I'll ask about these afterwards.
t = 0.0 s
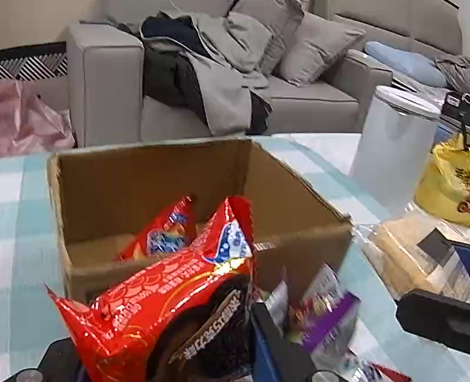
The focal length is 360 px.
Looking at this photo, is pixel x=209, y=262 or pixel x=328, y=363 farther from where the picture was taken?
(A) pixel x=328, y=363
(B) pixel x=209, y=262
(A) pixel x=328, y=363
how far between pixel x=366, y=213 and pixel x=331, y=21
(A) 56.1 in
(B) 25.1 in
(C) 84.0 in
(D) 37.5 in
(A) 56.1 in
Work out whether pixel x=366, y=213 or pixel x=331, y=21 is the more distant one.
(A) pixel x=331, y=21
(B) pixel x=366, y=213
(A) pixel x=331, y=21
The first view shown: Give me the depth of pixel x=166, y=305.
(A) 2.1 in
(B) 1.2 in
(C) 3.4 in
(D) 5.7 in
(C) 3.4 in
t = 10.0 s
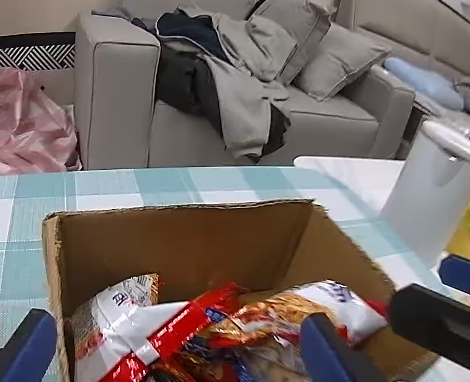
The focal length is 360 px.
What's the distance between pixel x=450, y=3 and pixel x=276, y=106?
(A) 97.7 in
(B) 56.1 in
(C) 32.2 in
(A) 97.7 in
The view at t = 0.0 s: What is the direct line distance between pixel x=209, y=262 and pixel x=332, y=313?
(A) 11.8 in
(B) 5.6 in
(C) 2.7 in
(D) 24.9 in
(B) 5.6 in
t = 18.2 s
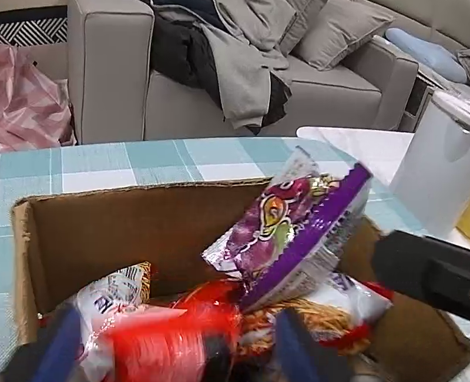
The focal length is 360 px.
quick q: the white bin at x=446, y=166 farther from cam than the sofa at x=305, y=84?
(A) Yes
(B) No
(B) No
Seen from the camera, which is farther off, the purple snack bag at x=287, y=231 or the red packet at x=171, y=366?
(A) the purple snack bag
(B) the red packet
(A) the purple snack bag
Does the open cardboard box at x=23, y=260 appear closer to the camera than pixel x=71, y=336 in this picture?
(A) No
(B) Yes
(A) No
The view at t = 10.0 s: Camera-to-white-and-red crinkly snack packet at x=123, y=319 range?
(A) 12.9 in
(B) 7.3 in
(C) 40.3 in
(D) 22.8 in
(B) 7.3 in
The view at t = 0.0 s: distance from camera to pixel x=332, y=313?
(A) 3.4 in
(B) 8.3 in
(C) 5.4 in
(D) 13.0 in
(B) 8.3 in
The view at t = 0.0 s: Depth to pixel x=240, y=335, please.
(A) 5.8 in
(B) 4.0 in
(B) 4.0 in
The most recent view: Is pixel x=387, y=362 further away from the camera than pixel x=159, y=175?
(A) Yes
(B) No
(B) No
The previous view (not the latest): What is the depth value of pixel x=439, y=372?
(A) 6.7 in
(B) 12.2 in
(B) 12.2 in
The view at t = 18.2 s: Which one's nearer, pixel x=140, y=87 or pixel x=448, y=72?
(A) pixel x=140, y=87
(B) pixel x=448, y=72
(A) pixel x=140, y=87
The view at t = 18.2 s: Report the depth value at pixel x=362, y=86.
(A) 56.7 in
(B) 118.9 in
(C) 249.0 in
(A) 56.7 in
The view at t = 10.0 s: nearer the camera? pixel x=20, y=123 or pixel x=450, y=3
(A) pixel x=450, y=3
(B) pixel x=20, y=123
(B) pixel x=20, y=123
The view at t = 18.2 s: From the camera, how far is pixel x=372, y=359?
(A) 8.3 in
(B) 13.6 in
(A) 8.3 in
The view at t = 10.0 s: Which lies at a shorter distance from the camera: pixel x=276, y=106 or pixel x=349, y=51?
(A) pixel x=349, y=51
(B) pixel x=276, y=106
(B) pixel x=276, y=106
